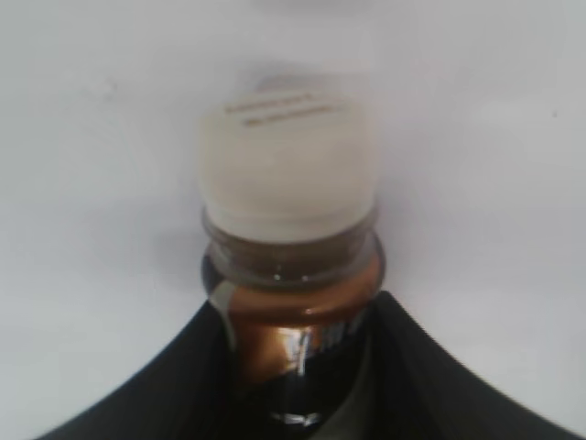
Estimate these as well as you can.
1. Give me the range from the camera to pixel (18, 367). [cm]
Roughly 16.6 centimeters.
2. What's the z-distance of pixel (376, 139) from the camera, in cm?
Roughly 10.9 centimeters.
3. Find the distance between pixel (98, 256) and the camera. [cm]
Roughly 13.5 centimeters.
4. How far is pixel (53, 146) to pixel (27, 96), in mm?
Roughly 13 millimeters.
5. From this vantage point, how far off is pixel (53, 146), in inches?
Roughly 4.6 inches.
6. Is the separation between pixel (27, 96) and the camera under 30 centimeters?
Yes.
